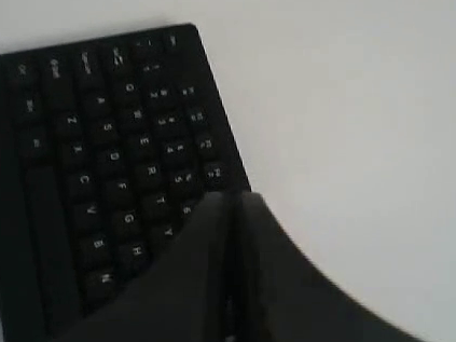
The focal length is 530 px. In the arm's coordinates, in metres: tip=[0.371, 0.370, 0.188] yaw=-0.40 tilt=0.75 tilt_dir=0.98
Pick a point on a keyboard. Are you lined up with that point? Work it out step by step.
Keyboard: at (107, 136)
Going straight down, the gripper lands at: (158, 297)
Gap right in the picture ≈ -0.036 m
Gap up in the picture ≈ 0.087 m
Picture right, in the arm's axes = (cos(yaw), sin(yaw)) = (cos(-0.40), sin(-0.40)) = (0.921, -0.389)
Picture up, in the arm's axes = (-sin(yaw), cos(yaw)) = (0.389, 0.921)
Move = gap right · picture right + gap up · picture up = -0.036 · (0.921, -0.389) + 0.087 · (0.389, 0.921) = (0.001, 0.094) m
Target = tip + move = (0.371, 0.370) + (0.001, 0.094) = (0.372, 0.464) m
Distance to move = √(0.001² + 0.094²) = 0.094 m
Lined up (within 0.02 m)? 0.094 ≥ 0.02, so no
